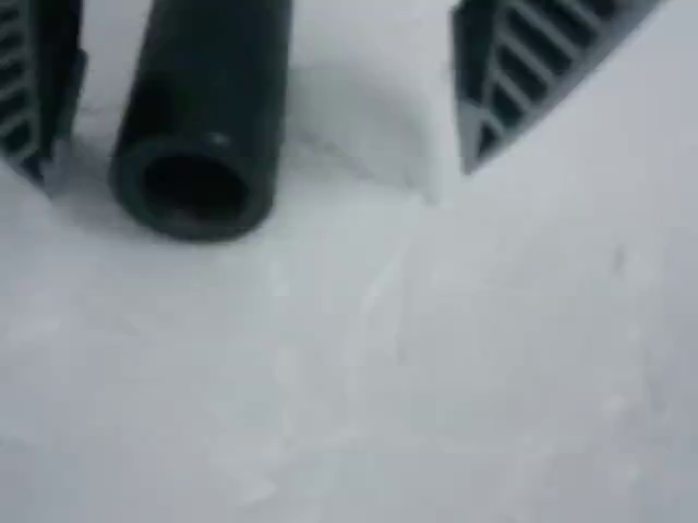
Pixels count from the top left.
In this image, the depth of the spot at pixel (x=514, y=80) is roughly 0.098 metres.
